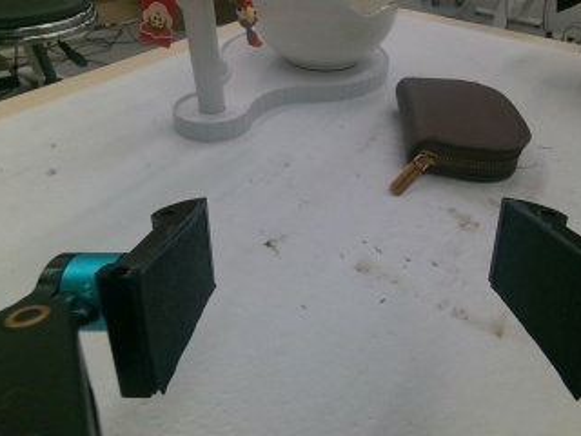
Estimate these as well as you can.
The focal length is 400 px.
Measured from the camera, is the spot at (129, 71) farther than the pouch at (463, 128)? Answer yes or no. Yes
For this photo, is the spot at (433, 318) or the spot at (155, 402) closer to the camera? The spot at (155, 402)
Determine whether the spot at (534, 126) is positioned farther from the camera than the spot at (485, 418). Answer yes or no. Yes
